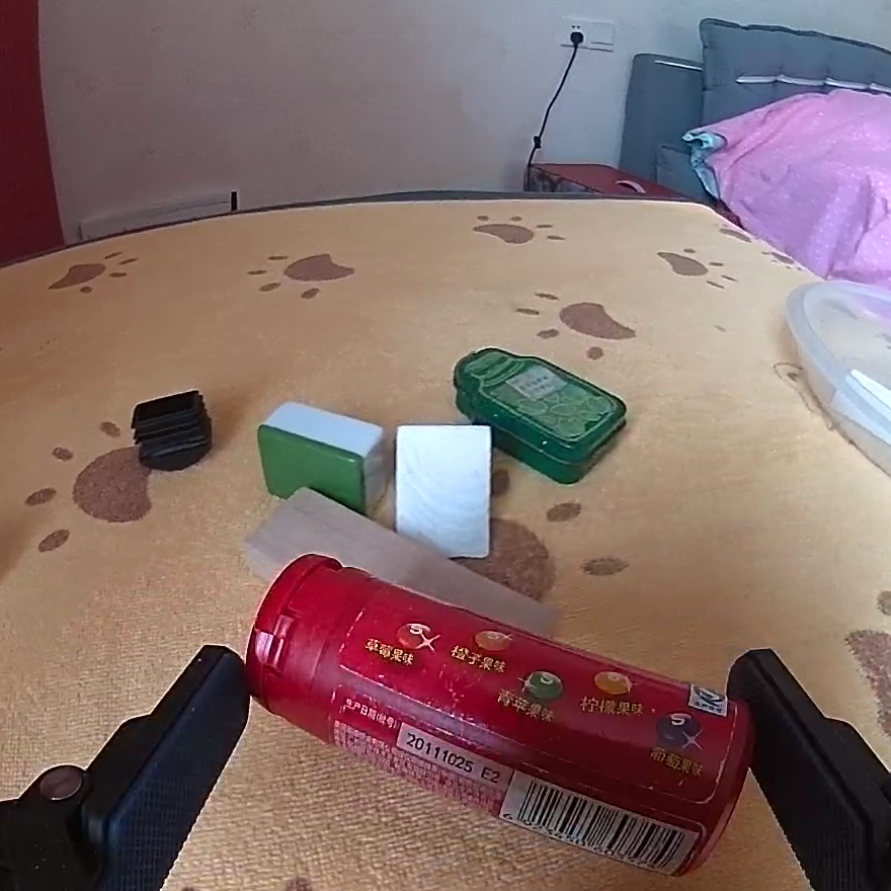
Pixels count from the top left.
Scanning this image left to right, as in English, would you reach the black ribbed cap seen at <172, 427> before or after the centre?
Answer: before
To slide the black ribbed cap seen at <172, 427> away from the centre of the photo, which side of it should I push, left or right?
Answer: right
If this scene were split into depth-ordered layers for compositing, would the layer for the green-and-white block seen at <317, 453> sit above the layer for the red tube?
Answer: no
If the two objects switched spots, which would shift left in the camera's view, the red tube or the green-and-white block seen at <317, 453>?
Answer: the red tube
If we want the red tube and the green-and-white block seen at <317, 453> less likely to touch, which way should the green-and-white block seen at <317, 453> be nudged sideways in the picture, left or right?
Answer: left
In top-left-origin pixel coordinates, is the y of the green-and-white block seen at <317, 453> minus the y of the red tube positive or negative?
Answer: negative
